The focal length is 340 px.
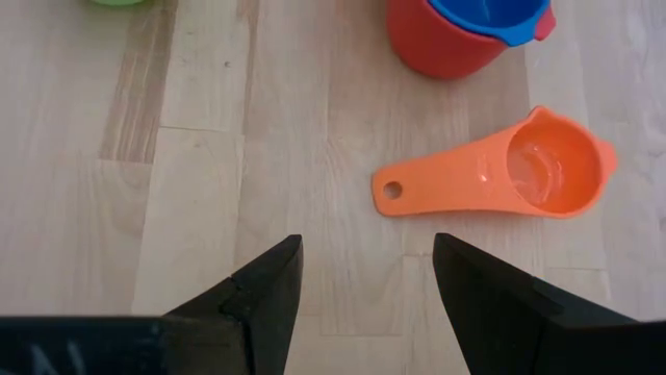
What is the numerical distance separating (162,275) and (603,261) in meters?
0.265

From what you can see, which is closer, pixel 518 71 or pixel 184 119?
pixel 184 119

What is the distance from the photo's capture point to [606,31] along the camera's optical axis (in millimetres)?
255

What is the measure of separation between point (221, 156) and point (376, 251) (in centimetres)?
10.2

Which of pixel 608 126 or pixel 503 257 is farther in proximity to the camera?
pixel 608 126

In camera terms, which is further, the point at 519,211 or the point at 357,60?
the point at 357,60

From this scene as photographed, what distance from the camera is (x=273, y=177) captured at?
190 millimetres

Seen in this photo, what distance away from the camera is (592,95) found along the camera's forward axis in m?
0.241

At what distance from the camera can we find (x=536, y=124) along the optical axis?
0.195 meters

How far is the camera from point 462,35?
0.566 feet

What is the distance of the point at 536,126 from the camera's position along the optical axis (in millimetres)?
196

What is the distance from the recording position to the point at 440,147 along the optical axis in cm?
21.1

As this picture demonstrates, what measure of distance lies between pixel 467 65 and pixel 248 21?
0.446 feet

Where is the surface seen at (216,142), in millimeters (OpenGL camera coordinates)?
(-66, 26, -188)

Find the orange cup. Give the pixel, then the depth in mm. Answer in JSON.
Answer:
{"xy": [500, 178], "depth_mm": 183}

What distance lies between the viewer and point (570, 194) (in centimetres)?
19.6

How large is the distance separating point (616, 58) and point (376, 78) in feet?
0.634

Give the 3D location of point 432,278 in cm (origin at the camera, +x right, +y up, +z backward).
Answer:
(5.6, -5.2, -19.3)
